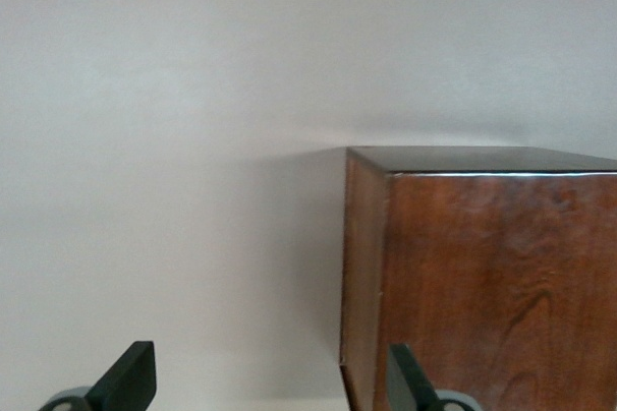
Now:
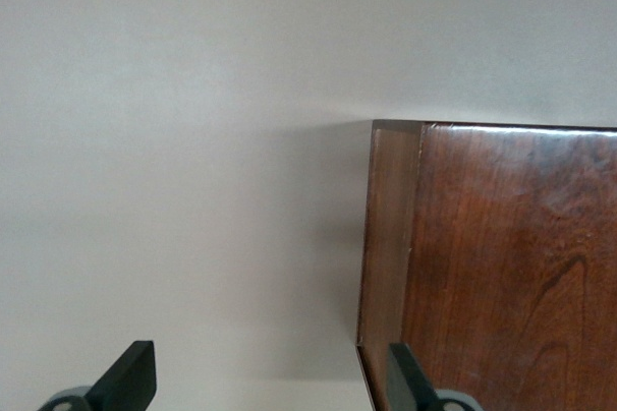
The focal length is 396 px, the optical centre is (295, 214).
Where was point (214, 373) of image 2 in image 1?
[202, 396]
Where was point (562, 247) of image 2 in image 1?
[528, 284]
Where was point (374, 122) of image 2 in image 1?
[347, 150]
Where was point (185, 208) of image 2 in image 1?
[165, 239]
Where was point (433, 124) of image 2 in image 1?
[398, 173]
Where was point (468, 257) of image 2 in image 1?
[438, 298]
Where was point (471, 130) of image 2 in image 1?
[436, 177]
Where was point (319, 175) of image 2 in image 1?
[296, 202]
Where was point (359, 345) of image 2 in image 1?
[342, 364]
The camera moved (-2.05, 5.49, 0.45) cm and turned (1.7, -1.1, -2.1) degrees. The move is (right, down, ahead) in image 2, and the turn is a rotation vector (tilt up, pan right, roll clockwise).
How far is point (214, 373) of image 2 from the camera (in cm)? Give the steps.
Match in image 1: (202, 396)
Lens distortion: small
With the camera's turn undone = (202, 396) rotated by (-1.7, 1.1, 2.1) degrees = (202, 406)
Parallax in y = 406 - 373 = 33 px
Pixels from centre = 406 - 214 = 192 px
Depth = (focal length * move down - pixels from centre * move ahead) / parallax = (396 * 5.49 - 192 * 0.45) / 33 = (2174.04 - 86.4) / 33 = 2087.64 / 33 = 63.3 cm
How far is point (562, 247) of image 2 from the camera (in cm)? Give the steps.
Match in image 1: (528, 284)
Lens distortion: small
With the camera's turn undone = (528, 284) rotated by (-1.7, 1.1, 2.1) degrees = (537, 306)
Parallax in y = 306 - 247 = 59 px
Pixels from centre = 306 - 214 = 92 px
Depth = (focal length * move down - pixels from centre * move ahead) / parallax = (396 * 5.49 - 92 * 0.45) / 59 = (2174.04 - 41.4) / 59 = 2132.64 / 59 = 36.1 cm
